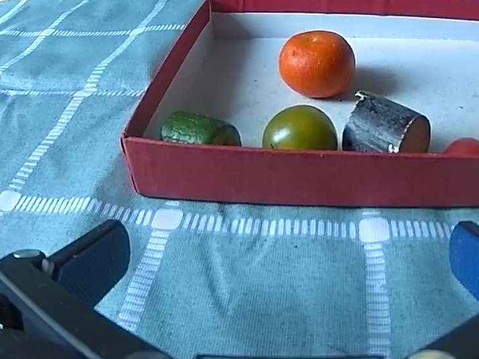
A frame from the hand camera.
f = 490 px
- If this image were split down the middle into two tiles, which tile would lack the tangerine at <317, 60>, left or right?
- left
- Is a small rightward camera yaw a good way to centre the tangerine at <317, 60>?
- yes
- Which side edge of the image, right or left, would the shallow red box at <436, 54> reach first if pushed sideways along the shortest route out?
- right
